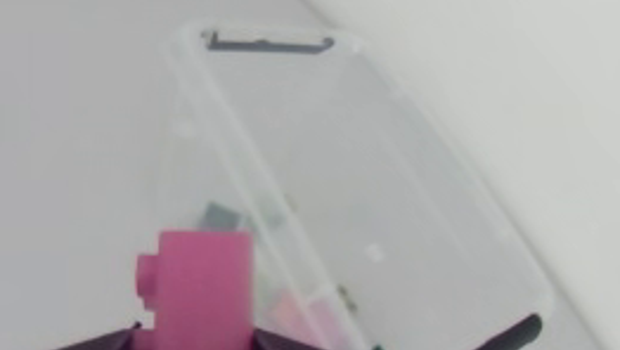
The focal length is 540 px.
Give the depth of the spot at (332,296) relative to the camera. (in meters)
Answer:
Approx. 0.254 m.
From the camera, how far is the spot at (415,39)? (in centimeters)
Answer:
Approx. 76.7 cm.
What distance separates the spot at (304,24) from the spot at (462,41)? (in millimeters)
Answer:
Approx. 250 mm.
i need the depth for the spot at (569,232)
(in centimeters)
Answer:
Approx. 66.8 cm.
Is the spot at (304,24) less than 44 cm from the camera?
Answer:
No.
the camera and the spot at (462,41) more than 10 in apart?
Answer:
Yes.
